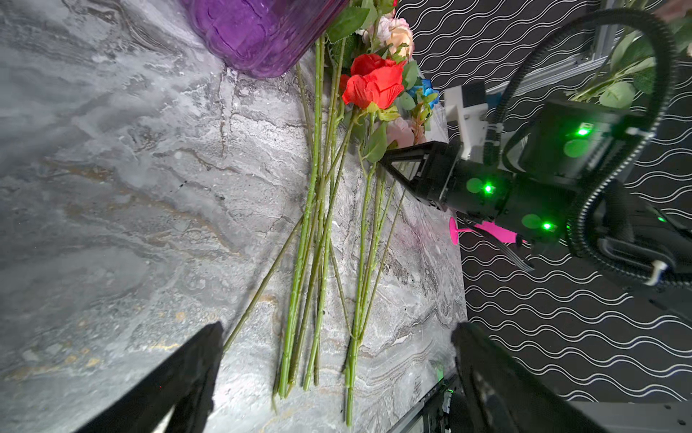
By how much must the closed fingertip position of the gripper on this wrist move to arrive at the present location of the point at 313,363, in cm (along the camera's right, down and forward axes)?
(-2.6, 9.2, 13.6)

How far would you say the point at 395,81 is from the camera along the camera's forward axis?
27.8cm

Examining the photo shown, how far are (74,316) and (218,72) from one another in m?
0.18

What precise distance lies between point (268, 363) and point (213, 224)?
11.8cm

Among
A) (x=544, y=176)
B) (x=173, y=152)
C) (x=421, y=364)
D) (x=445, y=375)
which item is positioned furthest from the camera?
(x=445, y=375)

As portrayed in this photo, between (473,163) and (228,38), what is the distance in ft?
0.87

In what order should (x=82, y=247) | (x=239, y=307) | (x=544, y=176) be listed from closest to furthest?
(x=82, y=247), (x=239, y=307), (x=544, y=176)

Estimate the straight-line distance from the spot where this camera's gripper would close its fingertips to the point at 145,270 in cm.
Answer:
13.1

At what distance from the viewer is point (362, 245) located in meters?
0.33

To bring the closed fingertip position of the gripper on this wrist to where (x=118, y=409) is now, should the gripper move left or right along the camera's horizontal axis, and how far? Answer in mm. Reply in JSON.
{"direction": "left", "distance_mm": 47}

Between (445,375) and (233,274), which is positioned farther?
(445,375)

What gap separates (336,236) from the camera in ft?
0.97

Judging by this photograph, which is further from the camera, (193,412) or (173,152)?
(173,152)

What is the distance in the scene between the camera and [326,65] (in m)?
0.31

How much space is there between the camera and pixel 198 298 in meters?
0.17

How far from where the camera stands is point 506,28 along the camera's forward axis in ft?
2.00

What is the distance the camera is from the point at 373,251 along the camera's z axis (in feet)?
1.09

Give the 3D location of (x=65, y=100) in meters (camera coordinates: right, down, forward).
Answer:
(-0.151, -0.052, 0.132)

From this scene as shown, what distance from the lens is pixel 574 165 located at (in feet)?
0.68

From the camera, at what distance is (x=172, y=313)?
15.6cm

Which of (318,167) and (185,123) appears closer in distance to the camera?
(185,123)

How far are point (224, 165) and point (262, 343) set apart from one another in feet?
0.46

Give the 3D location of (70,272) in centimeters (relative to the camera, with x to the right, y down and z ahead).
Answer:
(-13.9, 3.4, 12.5)

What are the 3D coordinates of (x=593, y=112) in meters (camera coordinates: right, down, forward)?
(0.199, -0.066, 0.189)

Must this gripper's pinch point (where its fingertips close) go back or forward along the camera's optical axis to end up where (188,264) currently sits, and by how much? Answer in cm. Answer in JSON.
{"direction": "forward", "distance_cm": 7.3}

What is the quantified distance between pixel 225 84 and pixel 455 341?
0.23m

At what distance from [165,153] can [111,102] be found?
1.47 inches
